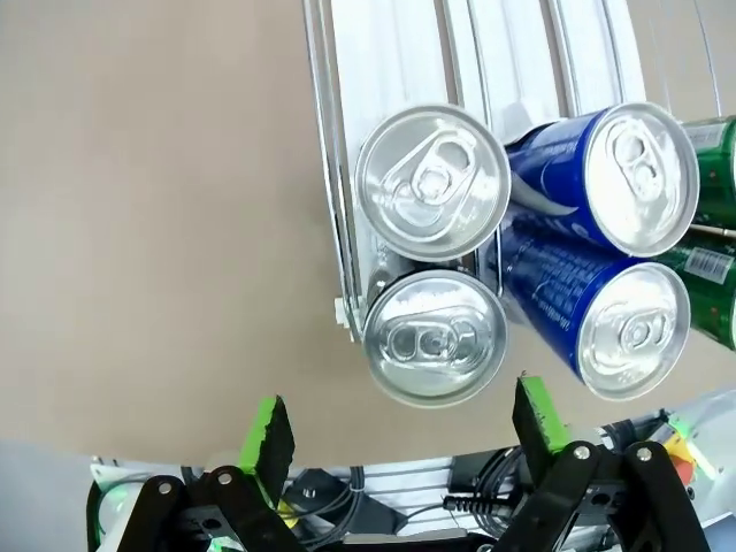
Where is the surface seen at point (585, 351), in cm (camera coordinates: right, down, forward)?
(7.4, 2.4, 12.7)

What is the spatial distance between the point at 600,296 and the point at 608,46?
215 mm

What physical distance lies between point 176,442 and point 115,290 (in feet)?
0.432

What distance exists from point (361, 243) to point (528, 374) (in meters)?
0.150

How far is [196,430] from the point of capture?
0.973 ft

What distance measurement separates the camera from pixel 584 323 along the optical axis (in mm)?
124

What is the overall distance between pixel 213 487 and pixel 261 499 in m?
0.016

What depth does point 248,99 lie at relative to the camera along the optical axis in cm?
24.3

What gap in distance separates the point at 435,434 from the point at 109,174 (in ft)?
0.998

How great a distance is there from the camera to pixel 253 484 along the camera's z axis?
9.6 centimetres

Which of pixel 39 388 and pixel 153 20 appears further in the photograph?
pixel 39 388

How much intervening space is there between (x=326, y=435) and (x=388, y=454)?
0.161 ft

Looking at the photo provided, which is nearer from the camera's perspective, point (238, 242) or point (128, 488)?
point (238, 242)

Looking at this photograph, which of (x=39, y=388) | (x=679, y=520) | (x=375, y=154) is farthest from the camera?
(x=39, y=388)

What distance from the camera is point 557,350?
148mm

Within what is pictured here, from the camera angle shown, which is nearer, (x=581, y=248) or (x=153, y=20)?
(x=581, y=248)

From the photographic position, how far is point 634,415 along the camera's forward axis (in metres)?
0.286

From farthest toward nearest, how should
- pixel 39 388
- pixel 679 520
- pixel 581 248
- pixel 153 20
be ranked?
pixel 39 388 > pixel 153 20 > pixel 581 248 > pixel 679 520

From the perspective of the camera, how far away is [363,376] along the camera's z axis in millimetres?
282

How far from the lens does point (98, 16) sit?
227 mm

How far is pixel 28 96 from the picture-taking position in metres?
0.240

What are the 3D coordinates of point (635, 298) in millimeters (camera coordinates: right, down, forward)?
(91, 6, 121)

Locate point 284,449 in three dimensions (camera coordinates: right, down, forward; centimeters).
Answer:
(-2.7, 5.6, 12.9)
